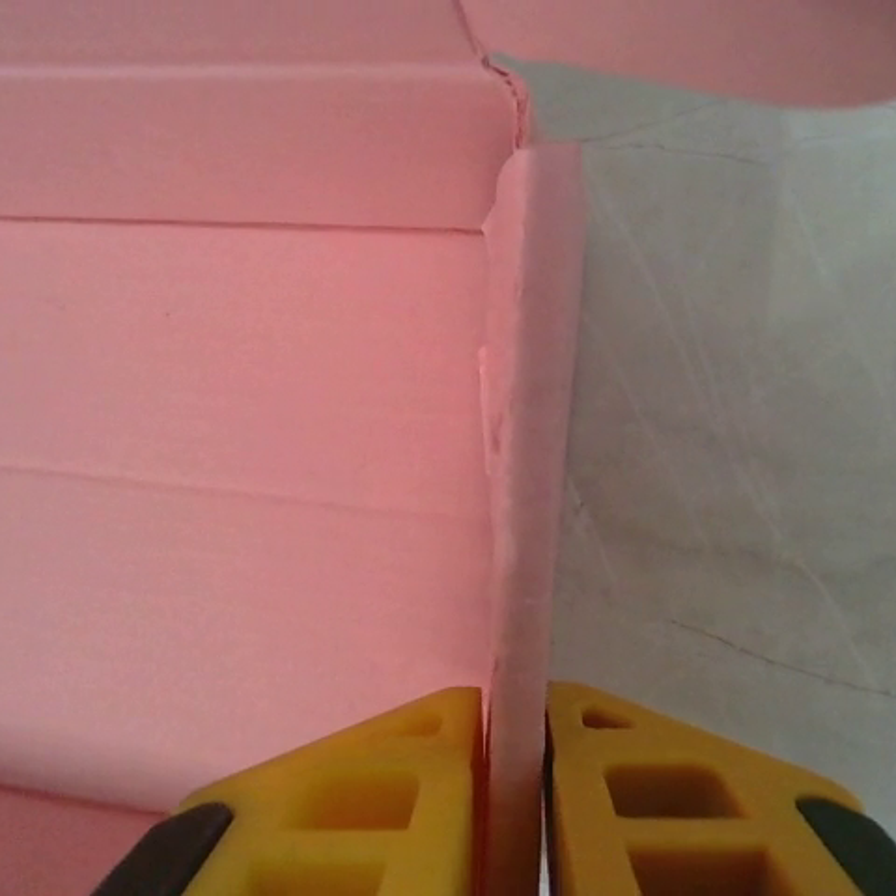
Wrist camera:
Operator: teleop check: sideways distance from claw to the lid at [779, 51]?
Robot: right: 3.6cm
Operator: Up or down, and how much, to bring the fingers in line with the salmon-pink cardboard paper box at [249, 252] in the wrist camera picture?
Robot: up: 5.0cm
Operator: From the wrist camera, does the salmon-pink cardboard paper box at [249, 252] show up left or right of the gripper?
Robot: left
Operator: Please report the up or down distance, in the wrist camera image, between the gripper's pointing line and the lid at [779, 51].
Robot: up: 7.7cm
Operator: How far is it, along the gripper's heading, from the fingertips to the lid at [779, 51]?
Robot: 4.4cm
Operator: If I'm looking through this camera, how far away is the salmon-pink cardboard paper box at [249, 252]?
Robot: 11.4cm
